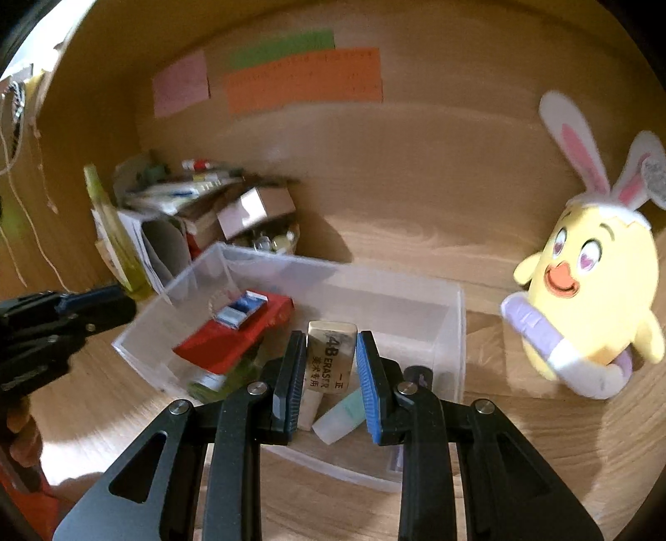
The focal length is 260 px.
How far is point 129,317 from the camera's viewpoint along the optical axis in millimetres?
128

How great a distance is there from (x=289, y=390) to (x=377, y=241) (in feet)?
0.887

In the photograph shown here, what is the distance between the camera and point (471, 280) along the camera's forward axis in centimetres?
29.8

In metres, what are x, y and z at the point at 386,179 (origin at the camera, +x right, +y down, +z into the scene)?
(0.065, -0.109, 0.271)

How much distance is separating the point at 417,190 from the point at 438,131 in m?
0.073

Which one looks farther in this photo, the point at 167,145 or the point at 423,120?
the point at 167,145

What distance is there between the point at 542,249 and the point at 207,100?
0.490m

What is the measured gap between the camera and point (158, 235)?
256 mm

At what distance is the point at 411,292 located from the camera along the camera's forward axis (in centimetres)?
21.2

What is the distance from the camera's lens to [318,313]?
0.274 meters

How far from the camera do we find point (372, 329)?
257 mm

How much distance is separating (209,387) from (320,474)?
106 mm

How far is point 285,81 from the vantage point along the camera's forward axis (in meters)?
0.234

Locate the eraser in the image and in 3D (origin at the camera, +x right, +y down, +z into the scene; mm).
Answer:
[331, 358], at (2, 41, 124)

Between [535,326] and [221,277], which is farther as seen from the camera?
[221,277]

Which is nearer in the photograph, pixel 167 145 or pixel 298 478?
pixel 298 478

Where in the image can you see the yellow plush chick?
(591, 291)

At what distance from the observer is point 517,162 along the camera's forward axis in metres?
0.195

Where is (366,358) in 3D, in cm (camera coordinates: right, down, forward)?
(1.5, 3.2, 9.6)
